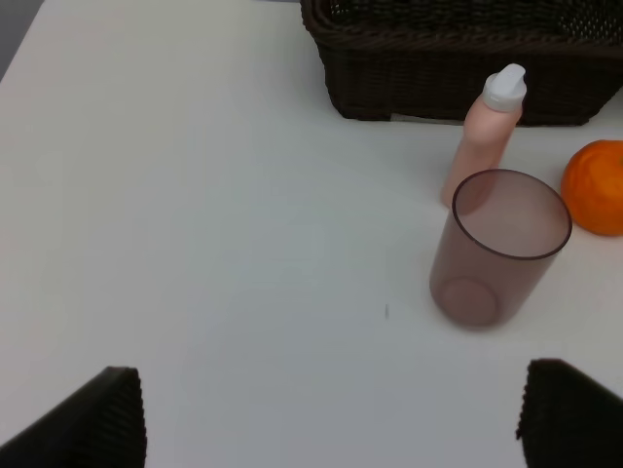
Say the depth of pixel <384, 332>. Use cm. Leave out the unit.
41
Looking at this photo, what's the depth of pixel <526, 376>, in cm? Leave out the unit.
39
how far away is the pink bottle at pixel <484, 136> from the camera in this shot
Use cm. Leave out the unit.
41
